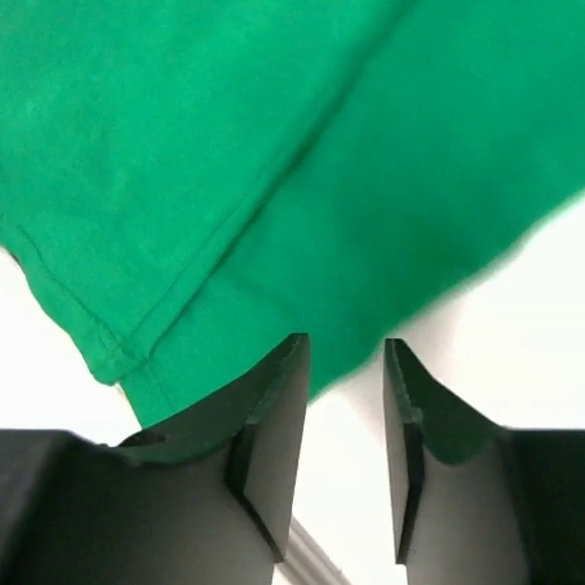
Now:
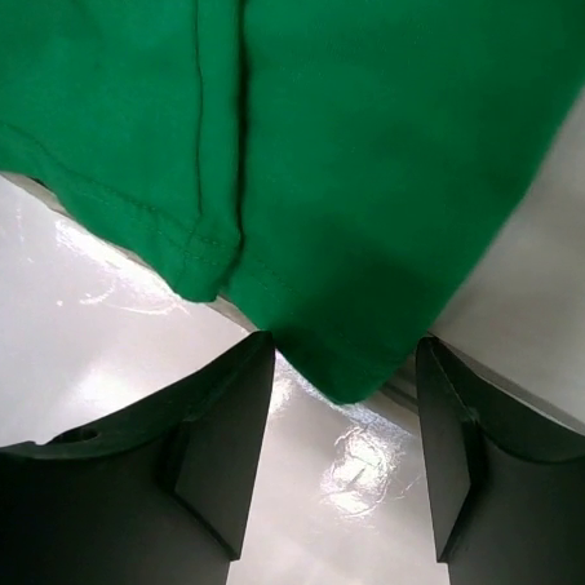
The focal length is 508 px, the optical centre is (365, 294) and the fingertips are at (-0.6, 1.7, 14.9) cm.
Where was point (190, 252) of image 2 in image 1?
[113, 355]
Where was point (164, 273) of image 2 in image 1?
[88, 360]
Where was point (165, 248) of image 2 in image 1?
[96, 345]
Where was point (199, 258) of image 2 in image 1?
[117, 360]
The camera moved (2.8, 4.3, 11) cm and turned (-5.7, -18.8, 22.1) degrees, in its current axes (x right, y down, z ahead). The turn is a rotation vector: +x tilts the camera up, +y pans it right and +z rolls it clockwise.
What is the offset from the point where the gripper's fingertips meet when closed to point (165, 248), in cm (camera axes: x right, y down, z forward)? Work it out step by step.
Match in image 1: (96, 345)
Lens distortion: small
Without the rotation = (96, 345) rotated by (5.7, 18.8, -22.1) degrees = (306, 349)
Shift in x = 306 - 165 = 141 px
Pixels from centre = 306 - 365 = -59 px
Depth = (focal length · move right - pixels from centre · move ahead) / shift = (508 · 2.8 - (-59) · 11) / 141 = (1422.4 - (-649)) / 141 = 2071.4 / 141 = 14.7 cm
Right of the camera = (x - centre x) · depth / focal length = (165 - 365) · 14.7 / 508 = -5.8 cm
Down from the camera = (y - centre y) · depth / focal length = (248 - 294) · 14.7 / 508 = -1.3 cm
From the fingertips = (right, down, depth) - fingertips = (-5.8, -1.3, 14.7) - (-0.6, 1.7, 14.9) = (-5.2, -3.0, -0.2) cm
If I closed now, would that point be between the fingertips? no
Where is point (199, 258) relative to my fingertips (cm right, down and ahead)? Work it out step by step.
Match in image 1: (117, 360)
Lens distortion: small
Without the rotation = (117, 360) rotated by (5.7, 18.8, -22.1) degrees = (327, 356)
Shift in x = 327 - 199 = 128 px
Pixels from centre = 327 - 365 = -38 px
Depth = (focal length · move right - pixels from centre · move ahead) / shift = (508 · 2.8 - (-38) · 11) / 128 = (1422.4 - (-418)) / 128 = 1840.4 / 128 = 14.4 cm
Right of the camera = (x - centre x) · depth / focal length = (199 - 365) · 14.4 / 508 = -4.7 cm
Down from the camera = (y - centre y) · depth / focal length = (258 - 294) · 14.4 / 508 = -1.0 cm
From the fingertips = (right, down, depth) - fingertips = (-4.7, -1.0, 14.4) - (-0.6, 1.7, 14.9) = (-4.1, -2.7, -0.5) cm
If I closed now, would that point be between the fingertips? no
